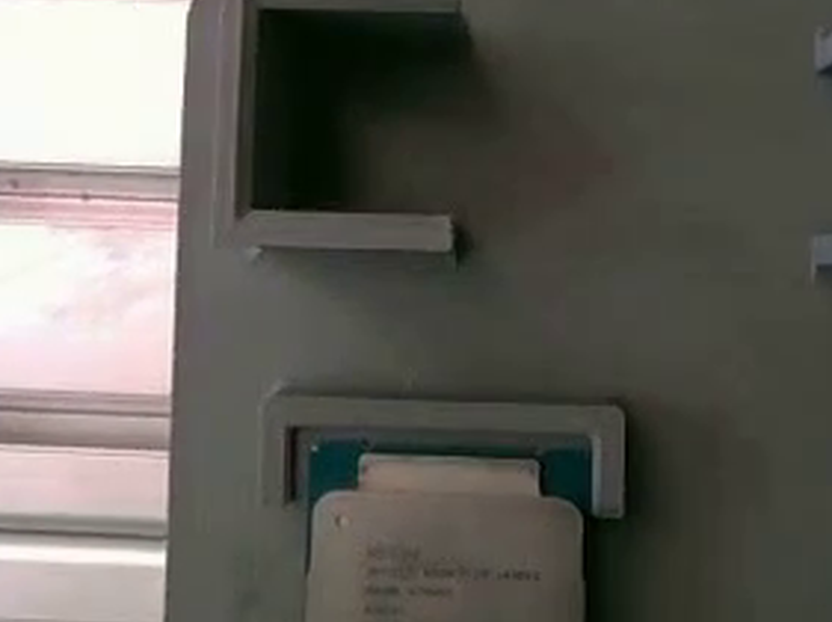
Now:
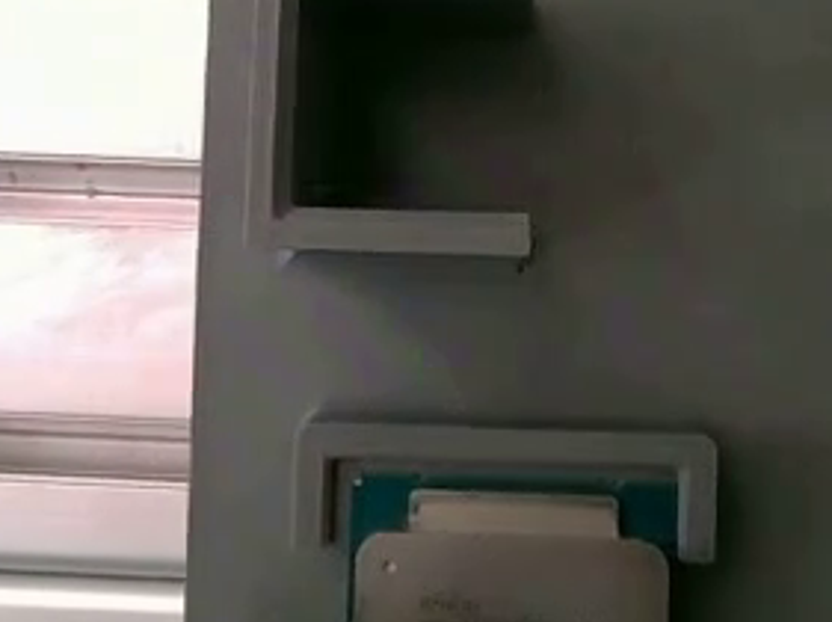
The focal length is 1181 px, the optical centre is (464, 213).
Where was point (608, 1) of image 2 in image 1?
[536, 28]
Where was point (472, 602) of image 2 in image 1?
[413, 551]
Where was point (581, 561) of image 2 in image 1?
[507, 515]
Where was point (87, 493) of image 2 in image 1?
[81, 461]
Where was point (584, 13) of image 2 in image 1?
[516, 39]
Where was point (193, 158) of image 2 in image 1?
[173, 167]
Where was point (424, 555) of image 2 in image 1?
[371, 510]
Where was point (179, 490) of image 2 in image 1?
[161, 459]
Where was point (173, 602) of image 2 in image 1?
[157, 557]
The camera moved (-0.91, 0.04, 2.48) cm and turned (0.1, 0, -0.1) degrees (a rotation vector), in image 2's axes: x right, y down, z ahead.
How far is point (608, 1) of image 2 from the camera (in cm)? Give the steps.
Match in image 1: (536, 28)
Lens distortion: small
Corrected for the turn = (536, 28) rotated by (-0.1, 0, 0.1) degrees = (536, 30)
Parallax in x = 536 − 608 = -72 px
Pixels from centre = 536 − 464 = 72 px
Depth = (focal length × move right − pixels from centre × move ahead) ÷ parallax = (1181 × (-0.91) − 72 × 2.48) ÷ (-72) = (-1074.71 − 178.56) ÷ (-72) = -1253.27 ÷ (-72) = 17.4 cm
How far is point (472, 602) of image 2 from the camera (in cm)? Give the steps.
Match in image 1: (413, 551)
Lens distortion: small
Corrected for the turn = (413, 551) rotated by (-0.1, 0, 0.1) degrees = (412, 553)
Parallax in x = 412 − 472 = -60 px
Pixels from centre = 412 − 464 = -52 px
Depth = (focal length × move right − pixels from centre × move ahead) ÷ parallax = (1181 × (-0.91) − (-52) × 2.48) ÷ (-60) = (-1074.71 − (-128.96)) ÷ (-60) = -945.75 ÷ (-60) = 15.8 cm
